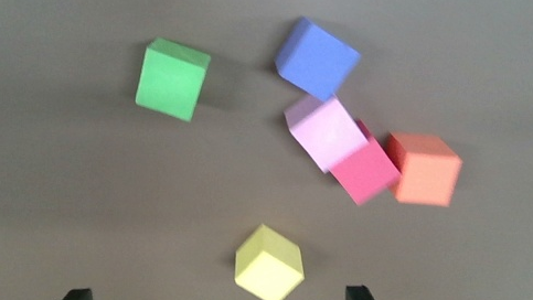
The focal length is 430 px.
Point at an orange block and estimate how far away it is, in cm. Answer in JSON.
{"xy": [426, 161], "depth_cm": 46.5}
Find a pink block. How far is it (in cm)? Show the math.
Pixel: (323, 126)
Edge pixels: (302, 99), (344, 157)
Size in pixels = sqrt((344 - 302)^2 + (157 - 99)^2) = 72 px
Actual size: about 8.2 cm
Distance = focal length * actual size / size in pixels = 430 * 8.2 / 72 = 49.0 cm
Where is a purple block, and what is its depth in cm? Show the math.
Pixel: (313, 60)
Edge pixels: (298, 86), (331, 35)
Size in pixels = sqrt((331 - 298)^2 + (86 - 35)^2) = 61 px
Actual size: about 5.9 cm
Distance = focal length * actual size / size in pixels = 430 * 5.9 / 61 = 41.6 cm
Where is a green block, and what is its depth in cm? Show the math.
Pixel: (173, 73)
Edge pixels: (160, 111), (181, 46)
Size in pixels = sqrt((181 - 160)^2 + (111 - 46)^2) = 68 px
Actual size: about 7.3 cm
Distance = focal length * actual size / size in pixels = 430 * 7.3 / 68 = 46.2 cm
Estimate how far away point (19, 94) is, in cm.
49.4
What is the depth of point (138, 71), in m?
0.485
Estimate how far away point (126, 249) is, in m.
0.581
